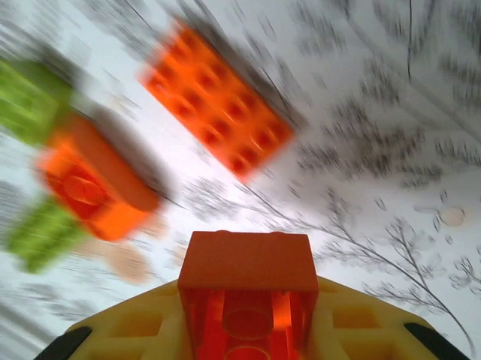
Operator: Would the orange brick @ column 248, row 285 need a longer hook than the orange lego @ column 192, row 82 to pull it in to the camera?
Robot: No.
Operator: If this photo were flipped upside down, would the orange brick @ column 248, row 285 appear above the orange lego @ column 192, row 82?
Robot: Yes.
